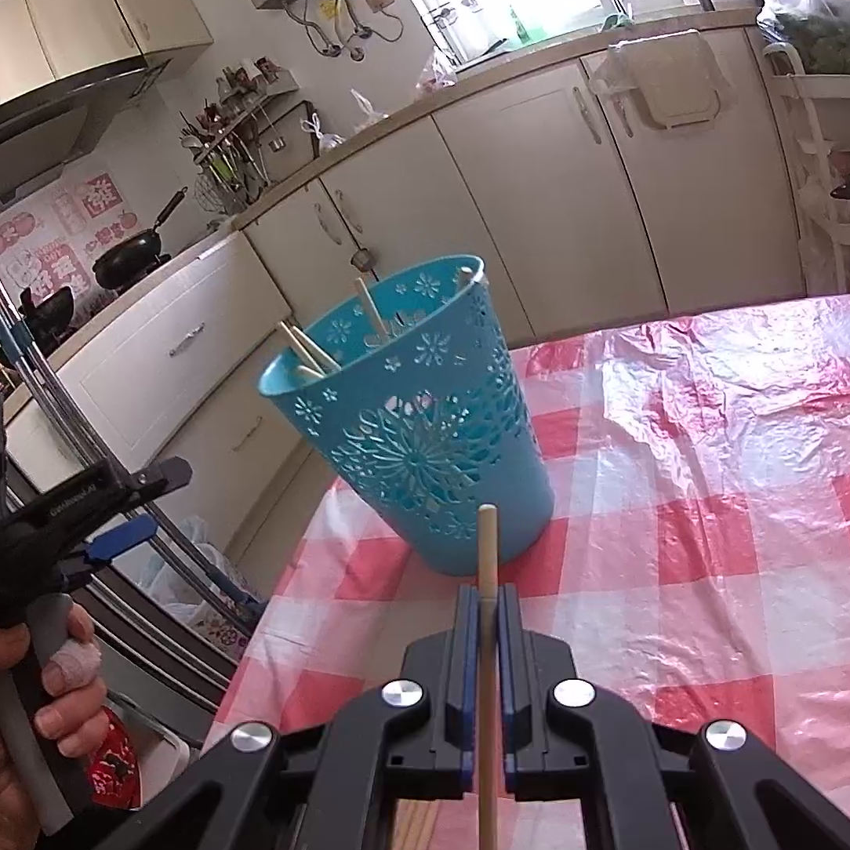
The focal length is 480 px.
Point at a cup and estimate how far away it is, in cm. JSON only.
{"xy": [411, 428], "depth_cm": 21.2}
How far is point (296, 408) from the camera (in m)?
0.207
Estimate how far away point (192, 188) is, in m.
1.461
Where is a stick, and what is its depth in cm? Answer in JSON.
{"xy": [487, 553], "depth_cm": 13.9}
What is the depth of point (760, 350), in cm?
32.4
